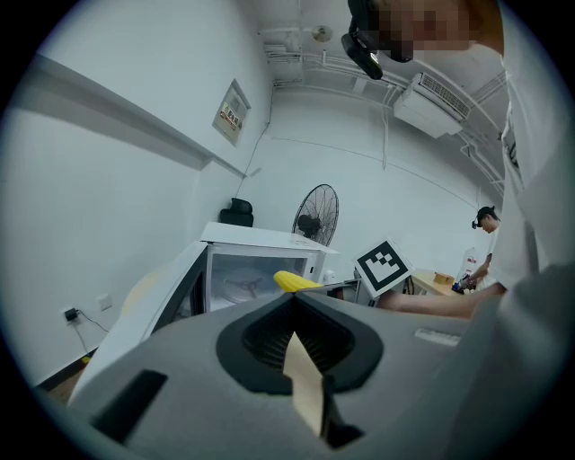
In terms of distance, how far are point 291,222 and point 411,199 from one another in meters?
1.782

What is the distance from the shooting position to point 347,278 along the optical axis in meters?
1.745

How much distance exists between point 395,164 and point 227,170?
7.213 feet

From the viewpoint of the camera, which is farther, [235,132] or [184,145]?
[235,132]

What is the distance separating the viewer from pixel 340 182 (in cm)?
164.6

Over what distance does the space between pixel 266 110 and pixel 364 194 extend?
178.9cm

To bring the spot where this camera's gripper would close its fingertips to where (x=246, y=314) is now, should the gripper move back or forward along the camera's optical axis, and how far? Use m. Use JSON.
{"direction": "back", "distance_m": 0.038}

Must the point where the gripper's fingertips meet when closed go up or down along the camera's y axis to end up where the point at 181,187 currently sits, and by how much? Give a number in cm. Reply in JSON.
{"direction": "up", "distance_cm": 38.4}

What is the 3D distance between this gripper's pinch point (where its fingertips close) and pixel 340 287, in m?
0.112

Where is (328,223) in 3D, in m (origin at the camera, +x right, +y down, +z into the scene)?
(0.360, -0.041, 1.258)

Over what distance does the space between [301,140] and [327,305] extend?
199.9 centimetres

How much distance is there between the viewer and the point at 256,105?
4.304 feet

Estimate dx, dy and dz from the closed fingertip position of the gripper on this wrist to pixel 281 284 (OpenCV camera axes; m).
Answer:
(-0.026, 0.064, 0.158)

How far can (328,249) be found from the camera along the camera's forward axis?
0.491 meters

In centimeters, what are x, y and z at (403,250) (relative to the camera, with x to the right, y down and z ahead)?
(165.2, 33.1, 162.8)

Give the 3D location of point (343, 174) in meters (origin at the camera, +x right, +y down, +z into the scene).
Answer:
(0.692, -0.688, 1.633)

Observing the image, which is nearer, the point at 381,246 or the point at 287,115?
the point at 381,246

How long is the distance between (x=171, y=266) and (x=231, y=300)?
0.982ft

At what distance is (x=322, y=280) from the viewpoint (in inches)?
17.57

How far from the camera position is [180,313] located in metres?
0.113

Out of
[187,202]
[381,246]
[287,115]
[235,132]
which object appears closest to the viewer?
[381,246]

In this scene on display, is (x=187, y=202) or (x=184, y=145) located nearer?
(x=184, y=145)

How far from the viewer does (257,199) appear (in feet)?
5.766

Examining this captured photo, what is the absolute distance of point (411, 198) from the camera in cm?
155.4

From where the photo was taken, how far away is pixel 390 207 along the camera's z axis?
160.4cm

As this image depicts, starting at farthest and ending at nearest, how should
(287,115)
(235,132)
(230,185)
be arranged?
(287,115)
(230,185)
(235,132)

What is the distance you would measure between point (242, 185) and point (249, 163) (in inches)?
12.37
